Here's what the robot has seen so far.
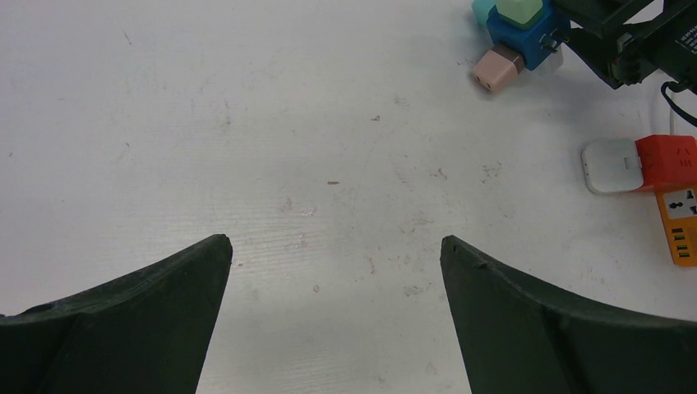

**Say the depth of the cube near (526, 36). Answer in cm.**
38.0 centimetres

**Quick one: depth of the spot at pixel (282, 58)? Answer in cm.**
39.5 centimetres

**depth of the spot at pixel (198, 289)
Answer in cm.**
11.9 centimetres

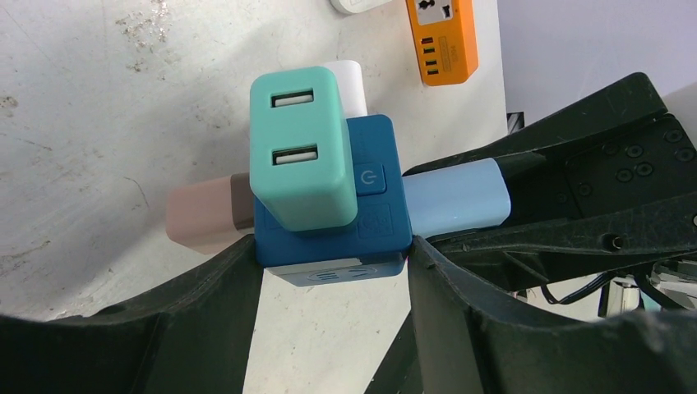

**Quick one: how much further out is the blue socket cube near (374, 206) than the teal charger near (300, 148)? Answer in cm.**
3.7 centimetres

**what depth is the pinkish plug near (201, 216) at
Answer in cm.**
14.5 centimetres

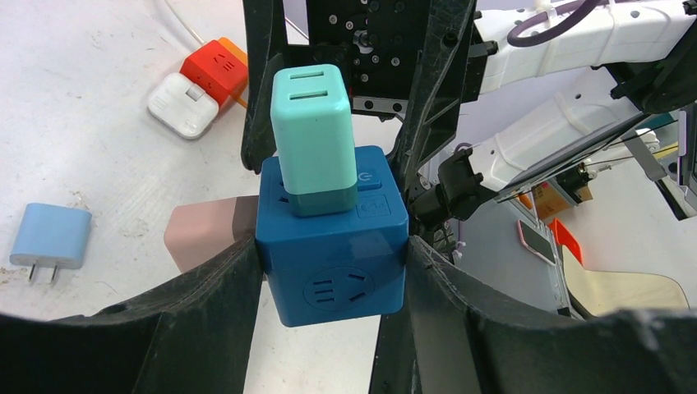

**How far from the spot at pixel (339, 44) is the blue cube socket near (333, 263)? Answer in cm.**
14.9 centimetres

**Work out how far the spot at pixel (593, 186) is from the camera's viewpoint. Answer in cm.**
258.8 centimetres

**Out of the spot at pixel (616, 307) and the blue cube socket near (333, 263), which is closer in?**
The blue cube socket near (333, 263)

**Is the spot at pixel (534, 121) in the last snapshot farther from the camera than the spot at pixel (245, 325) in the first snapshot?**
Yes

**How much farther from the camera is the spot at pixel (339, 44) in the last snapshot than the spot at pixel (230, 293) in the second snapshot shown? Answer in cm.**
11.5 centimetres

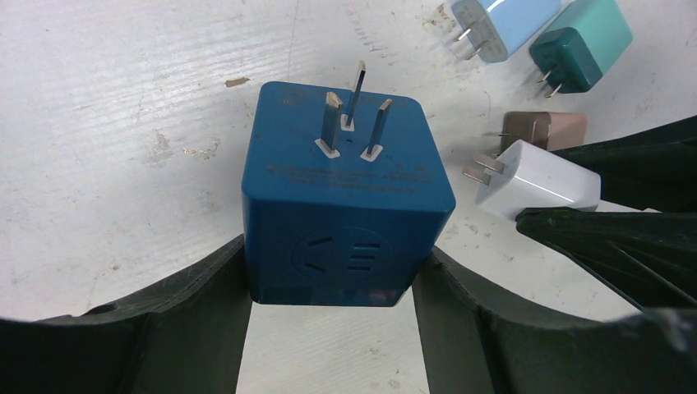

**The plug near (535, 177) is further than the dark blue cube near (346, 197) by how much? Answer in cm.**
6.8 centimetres

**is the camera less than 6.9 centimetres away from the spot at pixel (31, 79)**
No

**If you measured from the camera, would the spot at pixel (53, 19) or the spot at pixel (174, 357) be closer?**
The spot at pixel (174, 357)

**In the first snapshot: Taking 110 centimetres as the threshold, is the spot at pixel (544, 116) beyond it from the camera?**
No

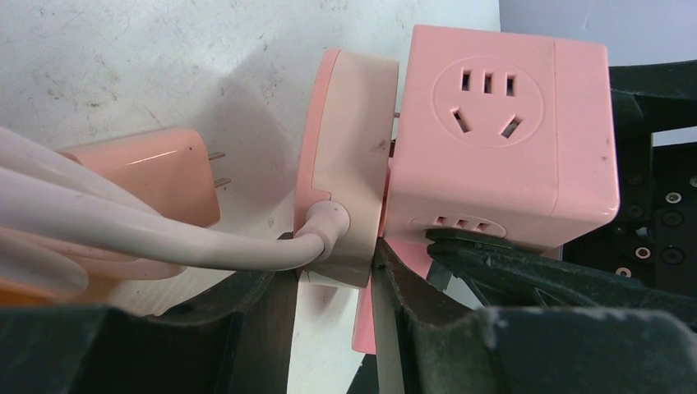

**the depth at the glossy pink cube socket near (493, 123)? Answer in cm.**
9.8 centimetres

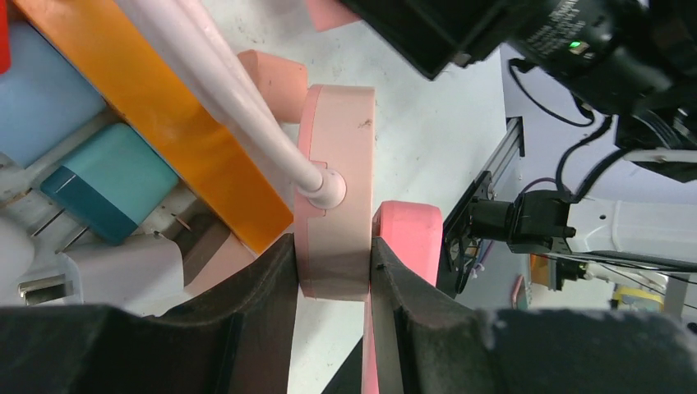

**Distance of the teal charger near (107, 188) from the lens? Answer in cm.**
15.9 centimetres

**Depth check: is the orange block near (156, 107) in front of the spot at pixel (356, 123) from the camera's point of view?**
No

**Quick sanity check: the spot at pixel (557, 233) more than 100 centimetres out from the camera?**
No

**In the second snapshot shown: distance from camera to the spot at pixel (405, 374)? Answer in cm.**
41.7 centimetres

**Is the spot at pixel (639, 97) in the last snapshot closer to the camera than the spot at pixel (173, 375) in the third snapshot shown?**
No

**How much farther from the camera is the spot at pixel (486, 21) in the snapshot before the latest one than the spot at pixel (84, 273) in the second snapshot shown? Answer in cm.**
31.1 centimetres

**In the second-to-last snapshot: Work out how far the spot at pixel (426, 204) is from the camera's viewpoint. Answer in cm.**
10.2 centimetres

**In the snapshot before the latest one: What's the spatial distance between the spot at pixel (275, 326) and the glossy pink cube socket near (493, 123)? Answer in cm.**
8.4 centimetres

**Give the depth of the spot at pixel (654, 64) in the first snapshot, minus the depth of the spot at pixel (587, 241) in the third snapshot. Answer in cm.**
-207.7 centimetres

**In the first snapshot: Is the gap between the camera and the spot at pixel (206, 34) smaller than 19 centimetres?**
No

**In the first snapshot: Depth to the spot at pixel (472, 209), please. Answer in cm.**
40.7 centimetres

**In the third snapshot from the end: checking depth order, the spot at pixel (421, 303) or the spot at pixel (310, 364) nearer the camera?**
The spot at pixel (421, 303)

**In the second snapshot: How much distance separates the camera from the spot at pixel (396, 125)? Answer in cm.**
34.3 centimetres

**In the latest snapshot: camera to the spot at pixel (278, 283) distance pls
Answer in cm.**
10.4 centimetres

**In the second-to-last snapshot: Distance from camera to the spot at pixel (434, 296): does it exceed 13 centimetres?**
No

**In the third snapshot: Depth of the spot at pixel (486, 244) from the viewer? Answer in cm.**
75.0 centimetres

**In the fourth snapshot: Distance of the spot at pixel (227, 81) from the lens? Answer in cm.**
18.9 centimetres

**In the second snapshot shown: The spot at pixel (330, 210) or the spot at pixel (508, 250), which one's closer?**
The spot at pixel (330, 210)

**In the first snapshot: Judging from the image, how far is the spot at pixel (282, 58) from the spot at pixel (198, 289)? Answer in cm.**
33.6 centimetres

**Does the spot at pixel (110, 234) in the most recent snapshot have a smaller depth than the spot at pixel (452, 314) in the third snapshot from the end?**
No

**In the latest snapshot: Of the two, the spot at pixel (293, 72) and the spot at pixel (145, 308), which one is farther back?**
The spot at pixel (293, 72)

